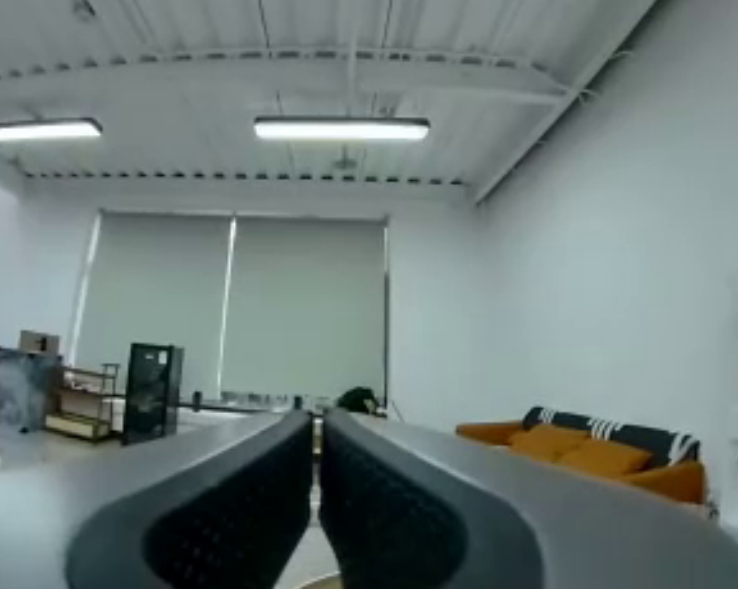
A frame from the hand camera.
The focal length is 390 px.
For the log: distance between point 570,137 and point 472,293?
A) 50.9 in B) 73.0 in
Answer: B
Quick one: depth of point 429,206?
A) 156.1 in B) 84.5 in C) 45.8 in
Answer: A
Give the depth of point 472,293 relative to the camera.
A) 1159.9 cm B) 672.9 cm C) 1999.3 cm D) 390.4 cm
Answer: D
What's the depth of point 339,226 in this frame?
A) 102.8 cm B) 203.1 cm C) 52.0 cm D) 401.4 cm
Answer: D
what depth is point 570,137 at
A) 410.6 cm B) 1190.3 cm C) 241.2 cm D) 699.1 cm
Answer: C
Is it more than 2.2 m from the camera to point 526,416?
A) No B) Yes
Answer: B
